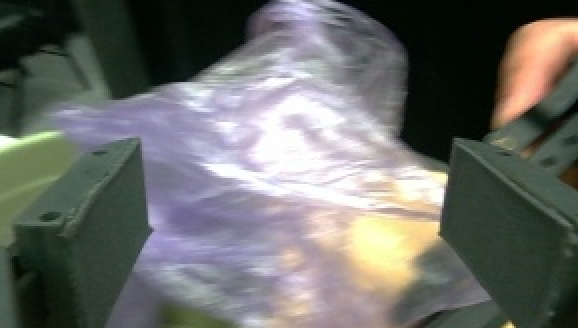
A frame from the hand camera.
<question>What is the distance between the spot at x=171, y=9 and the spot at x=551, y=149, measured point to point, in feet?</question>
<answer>4.1 ft</answer>
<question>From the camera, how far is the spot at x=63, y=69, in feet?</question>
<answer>7.1 ft</answer>
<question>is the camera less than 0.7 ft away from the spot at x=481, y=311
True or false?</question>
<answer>true</answer>
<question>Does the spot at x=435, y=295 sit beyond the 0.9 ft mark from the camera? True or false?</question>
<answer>false</answer>
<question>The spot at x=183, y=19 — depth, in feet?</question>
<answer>4.0 ft</answer>
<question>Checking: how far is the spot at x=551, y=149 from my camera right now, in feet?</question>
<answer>0.5 ft</answer>
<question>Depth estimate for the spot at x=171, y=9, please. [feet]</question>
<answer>4.1 ft</answer>
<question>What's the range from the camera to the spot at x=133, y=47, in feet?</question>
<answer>4.8 ft</answer>
